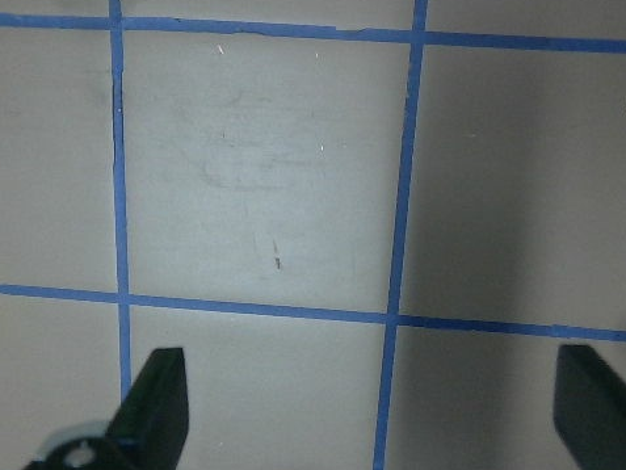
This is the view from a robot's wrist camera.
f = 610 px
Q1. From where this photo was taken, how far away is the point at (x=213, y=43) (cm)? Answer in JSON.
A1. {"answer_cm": 48.0}

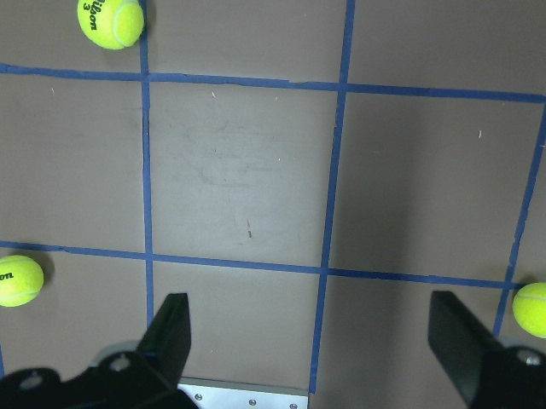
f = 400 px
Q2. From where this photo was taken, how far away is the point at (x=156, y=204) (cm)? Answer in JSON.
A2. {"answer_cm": 52.5}

